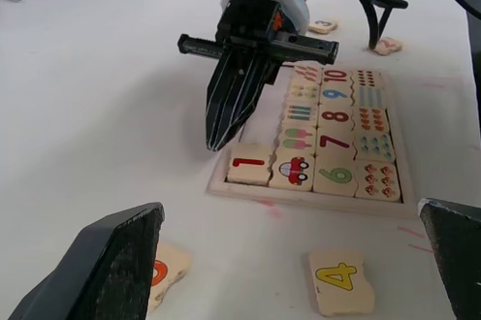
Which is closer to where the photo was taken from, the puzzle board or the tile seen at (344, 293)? The tile.
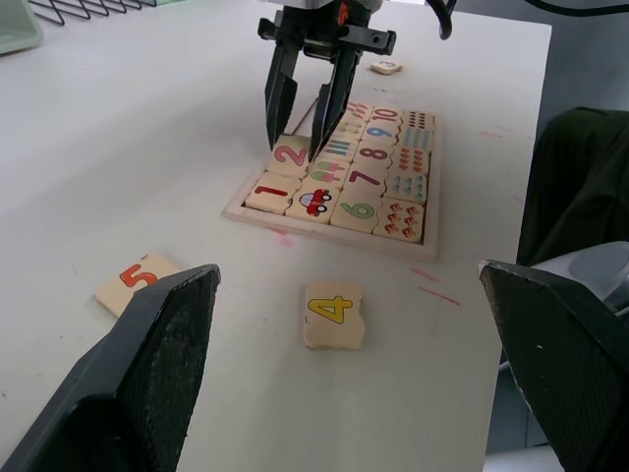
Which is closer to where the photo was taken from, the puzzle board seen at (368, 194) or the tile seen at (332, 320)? The tile.
